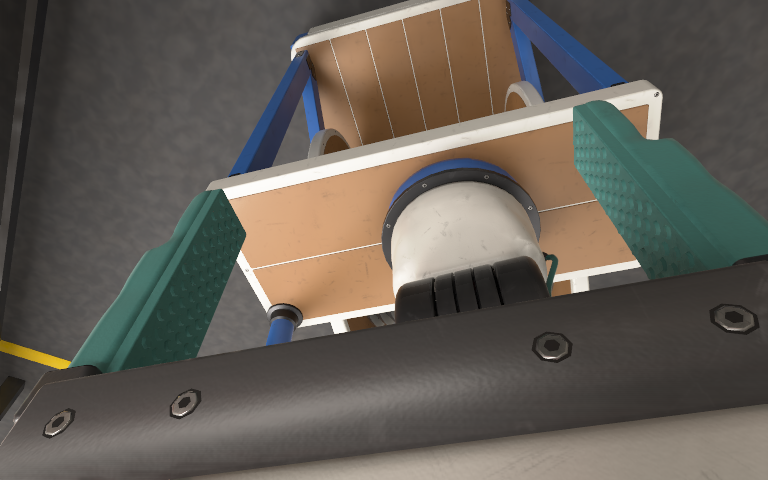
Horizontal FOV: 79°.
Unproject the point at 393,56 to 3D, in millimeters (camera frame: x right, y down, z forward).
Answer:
(23, -435, 1115)

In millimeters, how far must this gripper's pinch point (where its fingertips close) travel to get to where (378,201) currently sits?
407

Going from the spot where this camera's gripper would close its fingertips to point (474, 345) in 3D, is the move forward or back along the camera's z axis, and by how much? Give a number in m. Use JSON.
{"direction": "back", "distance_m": 0.090}

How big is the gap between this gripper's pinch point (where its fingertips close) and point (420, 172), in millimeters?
379

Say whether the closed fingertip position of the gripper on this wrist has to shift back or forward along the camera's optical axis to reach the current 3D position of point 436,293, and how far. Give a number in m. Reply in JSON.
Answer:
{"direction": "forward", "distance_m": 0.242}

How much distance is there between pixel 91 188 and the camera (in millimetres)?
1518

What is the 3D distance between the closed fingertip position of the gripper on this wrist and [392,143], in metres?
0.39

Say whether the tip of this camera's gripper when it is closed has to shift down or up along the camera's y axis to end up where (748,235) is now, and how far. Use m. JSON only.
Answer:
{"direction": "down", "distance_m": 0.020}

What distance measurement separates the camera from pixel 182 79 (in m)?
1.30

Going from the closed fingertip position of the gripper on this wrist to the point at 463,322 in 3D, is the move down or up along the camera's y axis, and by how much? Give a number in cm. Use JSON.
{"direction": "down", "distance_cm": 3.2}

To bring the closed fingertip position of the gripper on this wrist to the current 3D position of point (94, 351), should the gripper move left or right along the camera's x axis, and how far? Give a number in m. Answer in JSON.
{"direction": "left", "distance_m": 0.066}

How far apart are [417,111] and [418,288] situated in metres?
0.87

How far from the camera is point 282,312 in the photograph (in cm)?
65.5

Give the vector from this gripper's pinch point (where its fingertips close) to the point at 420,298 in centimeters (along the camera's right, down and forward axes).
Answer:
(2.7, 7.0, 24.3)

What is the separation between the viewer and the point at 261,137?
2.364ft

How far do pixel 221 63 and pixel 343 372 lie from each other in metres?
1.38

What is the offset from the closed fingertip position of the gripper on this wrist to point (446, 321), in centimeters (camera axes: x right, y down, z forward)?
(0.5, 3.2, -8.5)

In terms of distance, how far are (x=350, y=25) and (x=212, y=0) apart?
15.25 inches

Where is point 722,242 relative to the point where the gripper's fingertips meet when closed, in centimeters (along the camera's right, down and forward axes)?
(5.5, 2.1, -7.1)

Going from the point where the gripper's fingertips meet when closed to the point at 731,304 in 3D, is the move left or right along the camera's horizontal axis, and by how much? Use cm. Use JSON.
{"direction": "right", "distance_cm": 3.8}
